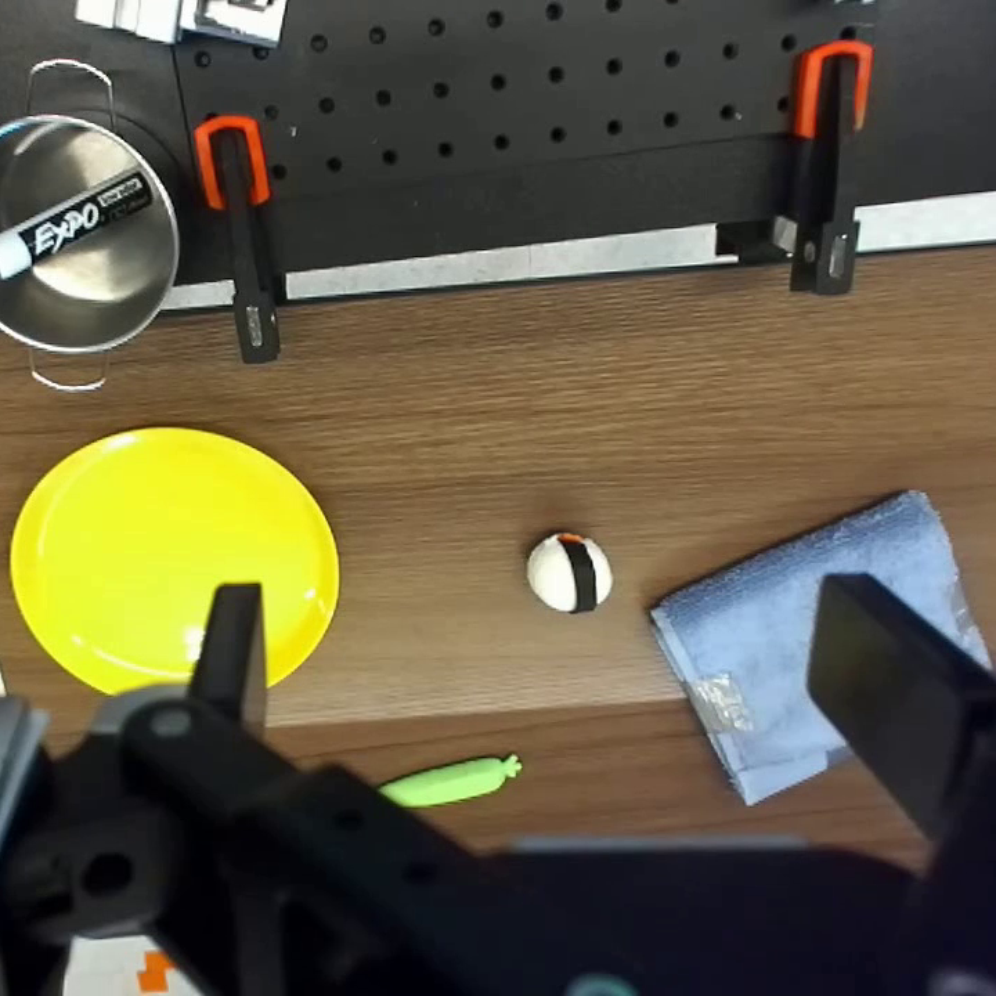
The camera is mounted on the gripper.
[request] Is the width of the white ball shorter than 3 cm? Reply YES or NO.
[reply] NO
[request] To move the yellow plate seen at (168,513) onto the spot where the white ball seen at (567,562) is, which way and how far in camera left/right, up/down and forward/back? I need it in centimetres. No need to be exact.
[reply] 23 cm to the right; 3 cm down; 1 cm back
